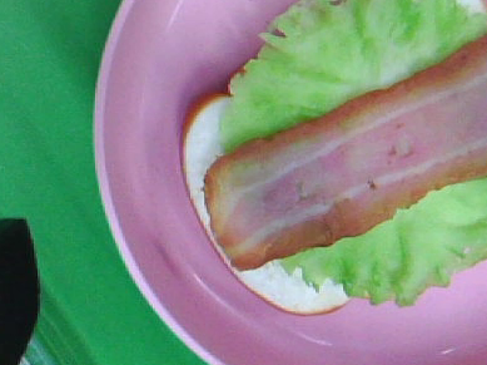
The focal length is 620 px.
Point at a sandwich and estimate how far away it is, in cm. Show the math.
Pixel: (373, 157)
Endpoints: (293, 5), (455, 271)
Size in pixels = √((455 − 293)² + (271 − 5)²) = 311 px
Real size ≈ 11.6 cm
Depth = focal length × real size / size in pixels = 620 × 11.6 / 311 = 23.1 cm
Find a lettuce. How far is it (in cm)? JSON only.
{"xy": [358, 35], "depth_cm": 22.2}
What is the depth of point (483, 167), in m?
0.226
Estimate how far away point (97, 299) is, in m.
0.254
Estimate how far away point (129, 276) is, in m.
0.253
